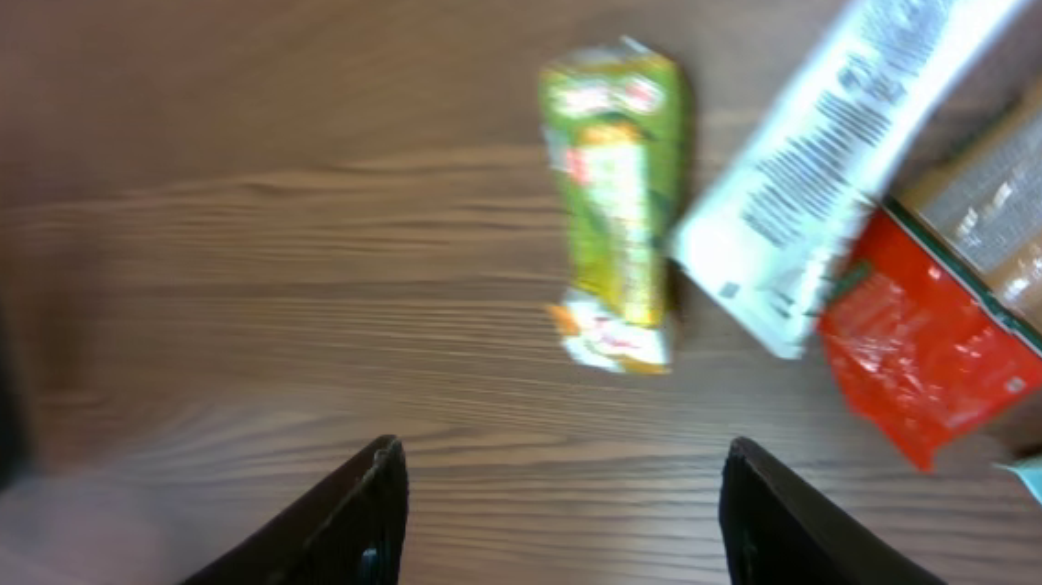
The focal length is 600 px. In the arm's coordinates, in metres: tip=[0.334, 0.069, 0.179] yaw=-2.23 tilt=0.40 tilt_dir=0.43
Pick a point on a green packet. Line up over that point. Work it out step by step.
Green packet: pixel (609, 88)
Spot straight below the gripper: (709, 242)
Error right in the image ≈ -0.041 m
Error up in the image ≈ 0.063 m
Image right, in the arm's axes = (cos(yaw), sin(yaw)) = (cos(-2.23), sin(-2.23)) = (-0.612, -0.790)
Image up, in the arm's axes = (-sin(yaw), cos(yaw)) = (0.790, -0.612)
Move = error right * image right + error up * image up = -0.041 * (-0.612, -0.790) + 0.063 * (0.790, -0.612) = (0.075, -0.006) m
Goal = tip + move = (0.334, 0.069) + (0.075, -0.006) = (0.409, 0.063) m
Distance to move = sqrt(0.075^2 + (-0.006)^2) = 0.075 m
Lined up before the move (within 0.02 m)? 0.075 >= 0.02, so no
